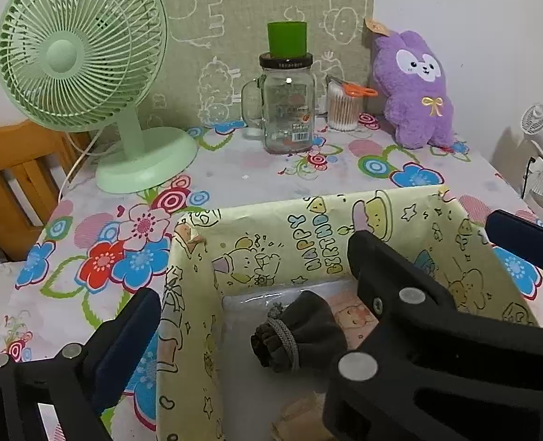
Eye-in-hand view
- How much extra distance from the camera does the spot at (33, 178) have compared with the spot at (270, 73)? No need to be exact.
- 14cm
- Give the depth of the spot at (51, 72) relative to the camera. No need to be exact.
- 20cm
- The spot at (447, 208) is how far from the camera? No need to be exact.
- 18cm
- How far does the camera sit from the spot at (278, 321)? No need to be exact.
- 18cm
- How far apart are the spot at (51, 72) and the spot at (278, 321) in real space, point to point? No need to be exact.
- 31cm
